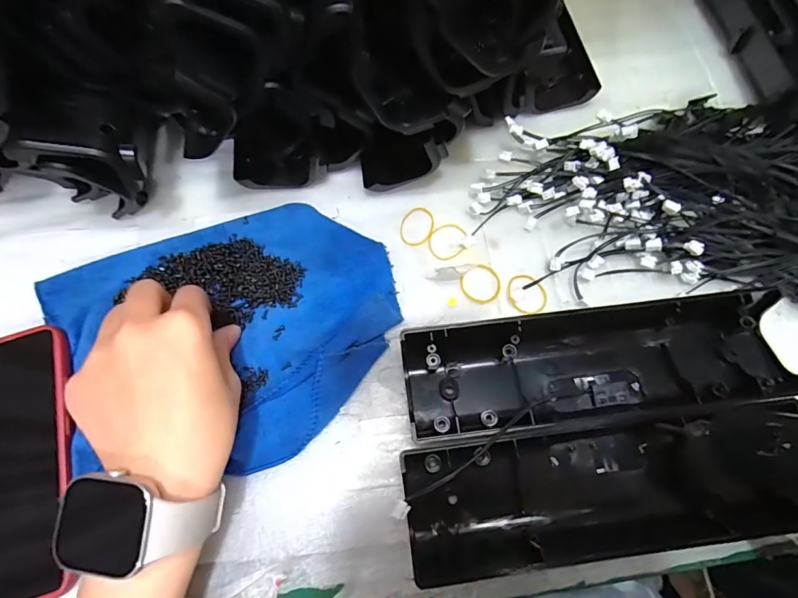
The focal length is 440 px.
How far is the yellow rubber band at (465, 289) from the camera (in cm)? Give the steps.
Edge pixels: (459, 284), (501, 284)
Actual size ~ 3.1 cm
Size in the image = 501 - 459 = 42 px
Depth = focal length * actual size / size in the image = 440 * 3.1 / 42 = 32.5 cm
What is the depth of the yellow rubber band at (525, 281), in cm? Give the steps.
Edge pixels: (506, 294), (547, 294)
Actual size ~ 3.0 cm
Size in the image = 547 - 506 = 41 px
Depth = focal length * actual size / size in the image = 440 * 3.0 / 41 = 32.2 cm
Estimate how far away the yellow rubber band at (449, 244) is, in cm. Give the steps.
Edge pixels: (427, 239), (466, 239)
Actual size ~ 2.9 cm
Size in the image = 466 - 427 = 39 px
Depth = focal length * actual size / size in the image = 440 * 2.9 / 39 = 32.7 cm
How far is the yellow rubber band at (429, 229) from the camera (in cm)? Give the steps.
Edge pixels: (417, 206), (417, 246)
Actual size ~ 3.0 cm
Size in the image = 246 - 206 = 40 px
Depth = focal length * actual size / size in the image = 440 * 3.0 / 40 = 33.0 cm
